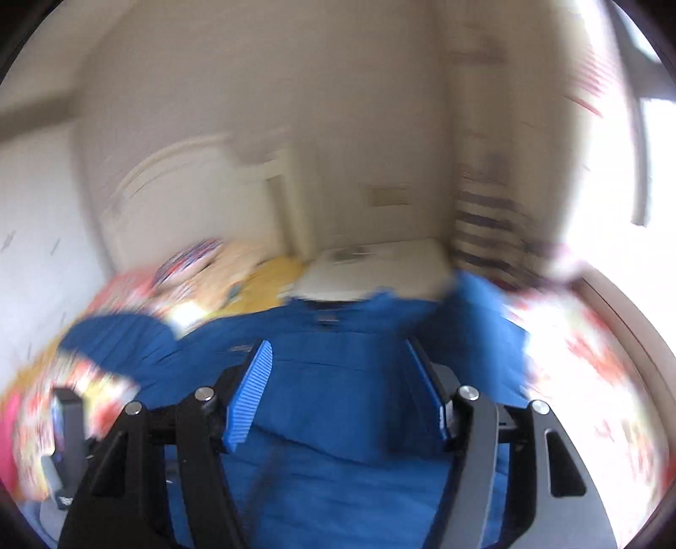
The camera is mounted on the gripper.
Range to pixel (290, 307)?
It's about 17 in away.
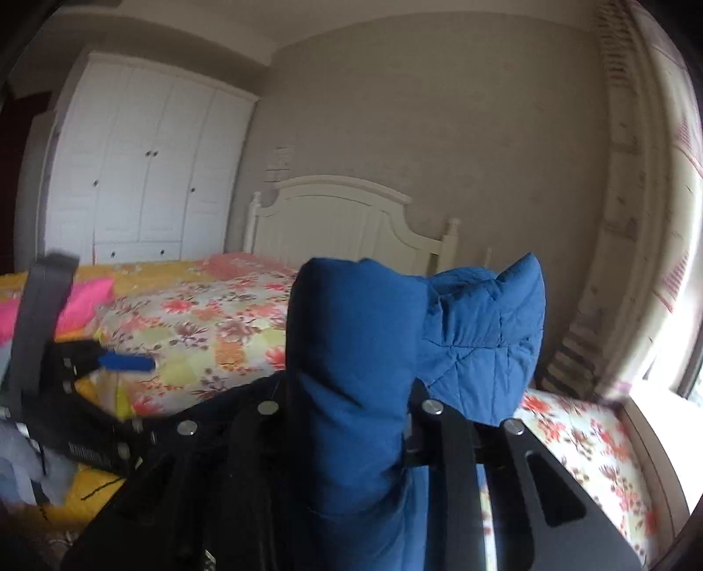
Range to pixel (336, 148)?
It's about 60 in away.
